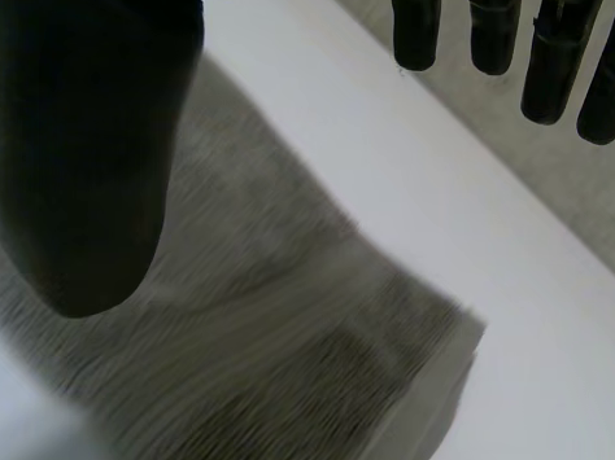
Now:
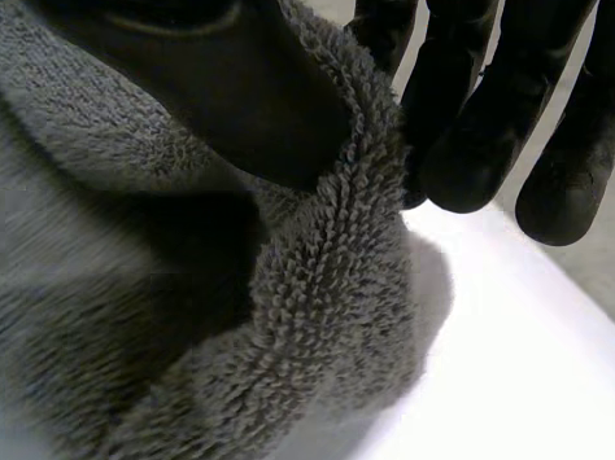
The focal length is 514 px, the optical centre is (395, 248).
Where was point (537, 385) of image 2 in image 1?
[432, 266]
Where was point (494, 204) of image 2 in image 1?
[447, 109]
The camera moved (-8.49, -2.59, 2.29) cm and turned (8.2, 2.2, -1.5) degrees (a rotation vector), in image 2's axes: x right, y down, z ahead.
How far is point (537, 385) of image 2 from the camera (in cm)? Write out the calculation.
Match in image 1: (432, 266)
Lens distortion: small
Corrected for the turn = (432, 266) rotated by (-8.2, -2.2, 1.5) degrees = (411, 341)
Disparity in x = 411 - 537 = -126 px
Pixels from centre = 411 - 395 = 16 px
Depth = (focal length × move right - pixels from centre × move ahead) / disparity = (514 × (-8.49) - 16 × 2.29) / (-126) = (-4363.86 - 36.64) / (-126) = -4400.5 / (-126) = 34.9 cm
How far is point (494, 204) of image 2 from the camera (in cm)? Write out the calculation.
Match in image 1: (447, 109)
Lens distortion: small
Corrected for the turn = (447, 109) rotated by (-8.2, -2.2, 1.5) degrees = (429, 187)
Disparity in x = 429 - 494 = -65 px
Pixels from centre = 429 - 395 = 34 px
Depth = (focal length × move right - pixels from centre × move ahead) / disparity = (514 × (-8.49) - 34 × 2.29) / (-65) = (-4363.86 - 77.86) / (-65) = -4441.72 / (-65) = 68.3 cm
